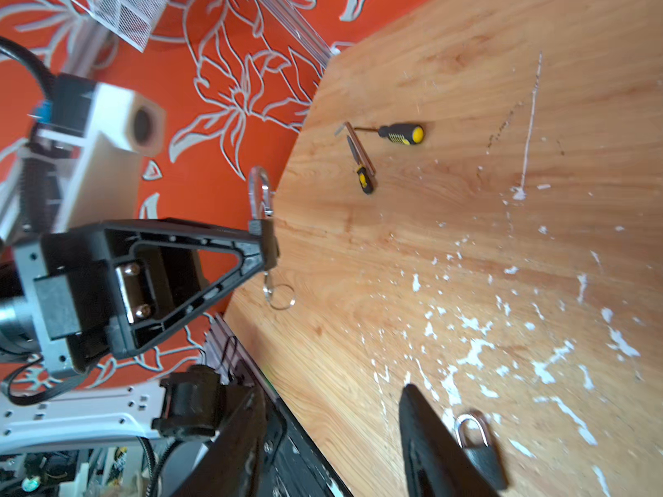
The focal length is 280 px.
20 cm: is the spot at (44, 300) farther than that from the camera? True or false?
False
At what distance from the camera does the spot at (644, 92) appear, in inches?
~9.3 in
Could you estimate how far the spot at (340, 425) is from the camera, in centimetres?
~35.3 cm
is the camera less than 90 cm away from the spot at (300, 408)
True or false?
True
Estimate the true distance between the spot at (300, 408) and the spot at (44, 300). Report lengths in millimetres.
~356 mm
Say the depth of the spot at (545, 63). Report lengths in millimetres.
~309 mm
